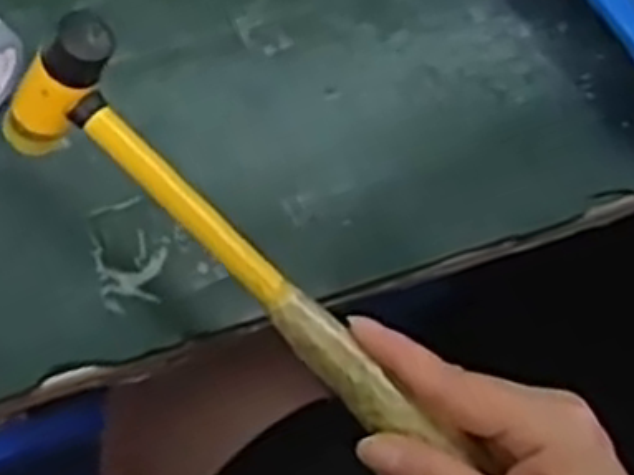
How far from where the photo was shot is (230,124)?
51.0cm

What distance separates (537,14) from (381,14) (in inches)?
3.01

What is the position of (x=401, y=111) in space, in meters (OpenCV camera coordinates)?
(0.038, -0.058, 0.535)

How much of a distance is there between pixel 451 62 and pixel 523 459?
210 mm

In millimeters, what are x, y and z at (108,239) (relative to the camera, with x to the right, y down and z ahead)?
(-89, 1, 482)

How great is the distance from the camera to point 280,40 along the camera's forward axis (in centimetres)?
54.5

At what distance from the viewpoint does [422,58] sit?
0.548 m

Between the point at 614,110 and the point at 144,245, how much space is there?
0.227m

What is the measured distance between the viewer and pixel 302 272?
0.493 meters

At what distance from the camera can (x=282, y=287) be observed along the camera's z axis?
0.430 m

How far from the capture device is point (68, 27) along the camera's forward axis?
0.401 m

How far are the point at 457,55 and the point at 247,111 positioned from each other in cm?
10.8

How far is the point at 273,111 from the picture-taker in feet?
1.691

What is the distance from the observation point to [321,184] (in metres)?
0.509

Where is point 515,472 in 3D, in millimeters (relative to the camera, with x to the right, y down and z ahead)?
(66, 80, 416)

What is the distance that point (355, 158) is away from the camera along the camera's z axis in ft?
1.701
